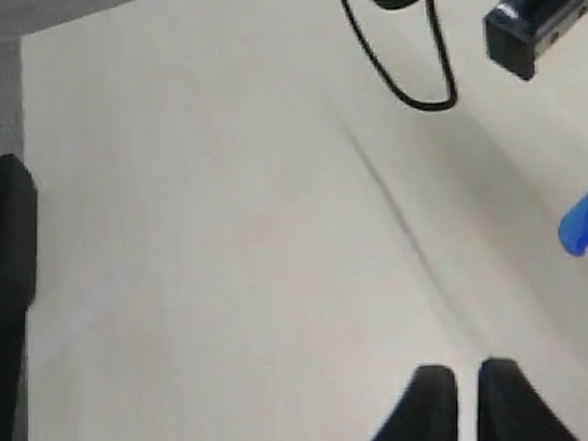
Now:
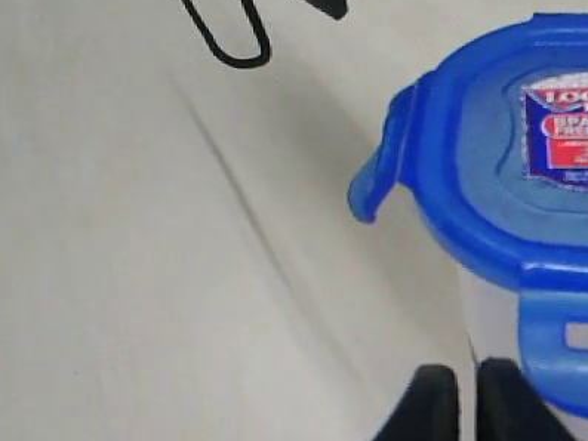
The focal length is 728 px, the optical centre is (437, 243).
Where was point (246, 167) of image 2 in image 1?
[401, 188]
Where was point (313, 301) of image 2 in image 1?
[466, 313]
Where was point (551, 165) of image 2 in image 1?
out of view
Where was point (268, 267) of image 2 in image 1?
[425, 280]
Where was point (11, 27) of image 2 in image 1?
[188, 54]
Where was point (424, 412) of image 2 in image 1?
on the gripper
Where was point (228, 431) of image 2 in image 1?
hidden
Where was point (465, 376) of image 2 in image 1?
out of view
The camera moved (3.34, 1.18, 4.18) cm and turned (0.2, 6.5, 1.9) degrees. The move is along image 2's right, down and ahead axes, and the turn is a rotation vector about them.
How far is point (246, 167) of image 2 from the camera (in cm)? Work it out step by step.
In image 1: (401, 188)
Lens distortion: small
Corrected for the turn = (401, 188) rotated by (-0.2, -6.5, -1.9) degrees = (316, 193)
Disparity in x = 316 - 246 = 70 px
Pixels from centre = 316 - 437 = -121 px
Depth = (focal length * move right - pixels from centre * move ahead) / disparity = (728 * 3.34 - (-121) * 4.18) / 70 = (2431.52 - (-505.78)) / 70 = 2937.3 / 70 = 42.0 cm
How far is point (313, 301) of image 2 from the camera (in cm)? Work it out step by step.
In image 1: (466, 313)
Lens distortion: small
Corrected for the turn = (466, 313) rotated by (-0.2, -6.5, -1.9) degrees = (386, 316)
Disparity in x = 386 - 313 = 73 px
Pixels from centre = 386 - 437 = -51 px
Depth = (focal length * move right - pixels from centre * move ahead) / disparity = (728 * 3.34 - (-51) * 4.18) / 73 = (2431.52 - (-213.18)) / 73 = 2644.7 / 73 = 36.2 cm
